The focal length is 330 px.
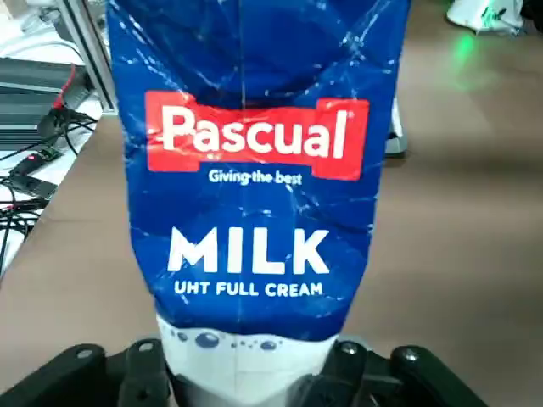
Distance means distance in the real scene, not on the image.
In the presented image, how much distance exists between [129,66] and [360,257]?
68 mm

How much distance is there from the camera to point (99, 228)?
0.547m

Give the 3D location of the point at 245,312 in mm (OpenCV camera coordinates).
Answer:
(-7, 26, 82)

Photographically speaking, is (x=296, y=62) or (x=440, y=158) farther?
(x=440, y=158)

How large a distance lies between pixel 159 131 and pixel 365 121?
0.045 metres

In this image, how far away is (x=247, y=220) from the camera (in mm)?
77

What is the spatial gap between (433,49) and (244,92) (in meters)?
1.074

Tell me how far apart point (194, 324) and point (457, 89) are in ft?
3.032

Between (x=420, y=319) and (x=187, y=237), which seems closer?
(x=187, y=237)

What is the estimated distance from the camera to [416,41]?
3.165ft

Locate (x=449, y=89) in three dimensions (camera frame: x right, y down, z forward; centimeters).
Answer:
(43.5, -29.4, 80.7)

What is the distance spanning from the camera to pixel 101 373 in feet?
0.328

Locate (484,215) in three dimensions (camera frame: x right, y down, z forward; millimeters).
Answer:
(365, 13, 563)

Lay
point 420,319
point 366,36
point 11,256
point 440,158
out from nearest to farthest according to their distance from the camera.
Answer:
point 366,36 → point 420,319 → point 11,256 → point 440,158

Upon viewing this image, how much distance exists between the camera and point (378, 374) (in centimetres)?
9.9

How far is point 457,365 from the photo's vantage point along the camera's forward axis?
0.414 meters

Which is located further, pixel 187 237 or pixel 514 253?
pixel 514 253

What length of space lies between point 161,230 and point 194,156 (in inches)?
0.76

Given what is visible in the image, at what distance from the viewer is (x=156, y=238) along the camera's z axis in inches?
3.06

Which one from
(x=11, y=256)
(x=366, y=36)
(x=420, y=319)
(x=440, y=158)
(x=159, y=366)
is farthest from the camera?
(x=440, y=158)

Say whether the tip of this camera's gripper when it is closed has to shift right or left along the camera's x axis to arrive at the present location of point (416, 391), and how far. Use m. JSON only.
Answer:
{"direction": "right", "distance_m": 0.048}

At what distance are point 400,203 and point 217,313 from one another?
554mm

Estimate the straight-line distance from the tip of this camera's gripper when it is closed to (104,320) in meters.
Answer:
0.384

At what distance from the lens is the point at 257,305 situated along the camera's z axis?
0.082 metres

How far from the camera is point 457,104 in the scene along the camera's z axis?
0.766 metres

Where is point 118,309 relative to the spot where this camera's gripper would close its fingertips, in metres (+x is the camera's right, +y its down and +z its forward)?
(-0.209, 0.092, 0.304)

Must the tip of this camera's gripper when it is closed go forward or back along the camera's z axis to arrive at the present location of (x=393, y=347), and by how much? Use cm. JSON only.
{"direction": "forward", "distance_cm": 27.2}
